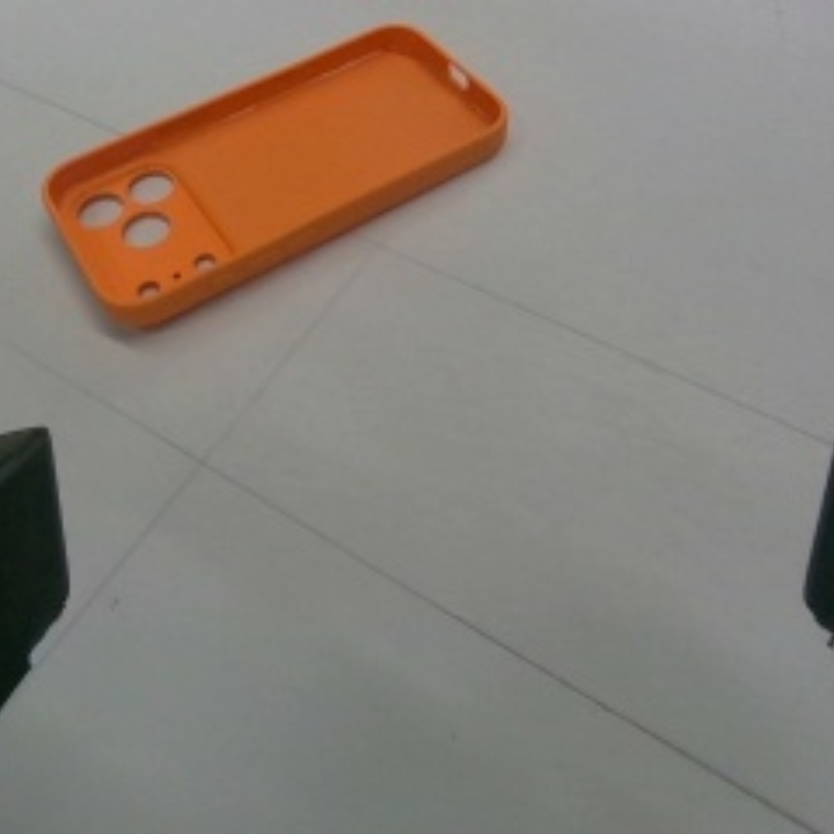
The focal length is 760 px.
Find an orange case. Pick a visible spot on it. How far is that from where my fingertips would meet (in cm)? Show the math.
Where the fingertips would meet: at (423, 460), depth: about 11.2 cm
Orange case: at (224, 189), depth: about 26.5 cm
Ahead = object depth - fingertip depth = 26.5 - 11.2 = 15.3 cm
Right of the fingertips: about -5.8 cm
Down from the fingertips: about -8.6 cm
Distance = sqrt(ahead^2 + right^2 + down^2) = sqrt(15.3^2 + (-5.8)^2 + (-8.6)^2) = 18.5 cm
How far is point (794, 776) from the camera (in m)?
0.165
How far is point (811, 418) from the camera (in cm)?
20.6
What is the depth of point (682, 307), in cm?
22.7
